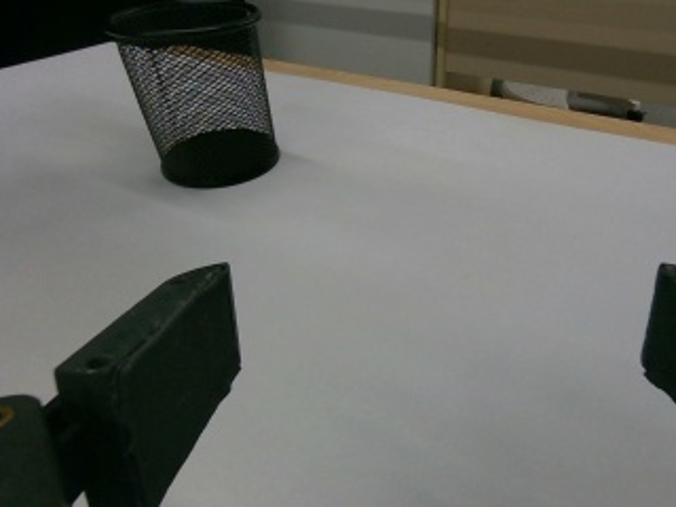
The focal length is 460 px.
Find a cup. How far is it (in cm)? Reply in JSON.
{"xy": [186, 41], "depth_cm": 24.9}
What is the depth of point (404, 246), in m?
0.255
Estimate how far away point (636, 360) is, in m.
0.192
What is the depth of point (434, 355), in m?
0.194
